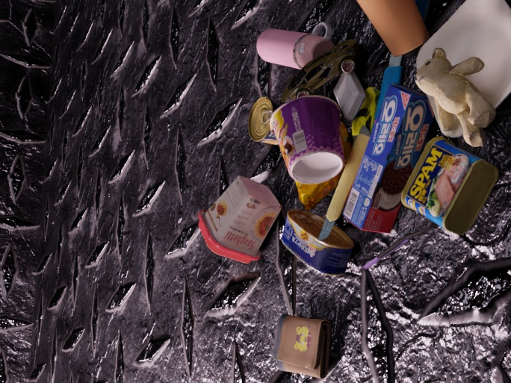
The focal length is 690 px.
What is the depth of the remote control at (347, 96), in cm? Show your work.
Edges: (340, 74), (358, 112)
Actual size parallel to the image plane ≈ 6.6 cm
Size in pixels = √((358 - 340)² + (112 - 74)²) = 42 px
Depth = focal length × actual size / size in pixels = 690 × 6.6 / 42 = 108.4 cm
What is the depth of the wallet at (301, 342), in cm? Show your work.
Edges: (302, 317), (302, 374)
Actual size parallel to the image plane ≈ 9.1 cm
Size in pixels = 374 - 317 = 57 px
Depth = focal length × actual size / size in pixels = 690 × 9.1 / 57 = 110.2 cm
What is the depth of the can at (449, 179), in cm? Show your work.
Edges: (468, 151), (430, 220)
Actual size parallel to the image plane ≈ 9.8 cm
Size in pixels = √((468 - 430)² + (220 - 151)²) = 79 px
Depth = focal length × actual size / size in pixels = 690 × 9.8 / 79 = 85.6 cm
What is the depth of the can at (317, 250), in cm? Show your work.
Edges: (283, 225), (349, 260)
Actual size parallel to the image plane ≈ 11.6 cm
Size in pixels = √((349 - 283)² + (260 - 225)²) = 75 px
Depth = focal length × actual size / size in pixels = 690 × 11.6 / 75 = 106.7 cm
